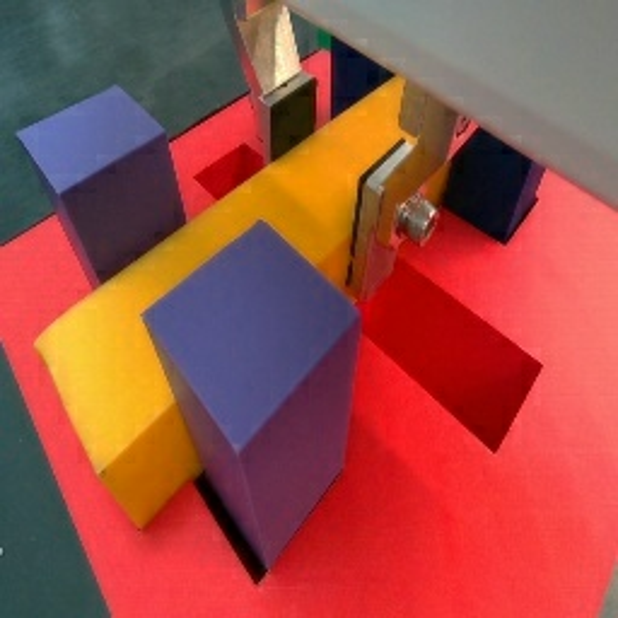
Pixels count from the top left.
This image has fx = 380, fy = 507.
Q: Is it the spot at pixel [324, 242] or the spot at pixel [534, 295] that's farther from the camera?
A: The spot at pixel [534, 295].
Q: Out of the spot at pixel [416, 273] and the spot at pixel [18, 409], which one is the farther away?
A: The spot at pixel [18, 409].
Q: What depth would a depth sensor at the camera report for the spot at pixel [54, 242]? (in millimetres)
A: 175 millimeters.
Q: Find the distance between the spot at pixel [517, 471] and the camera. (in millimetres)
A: 110 millimeters.
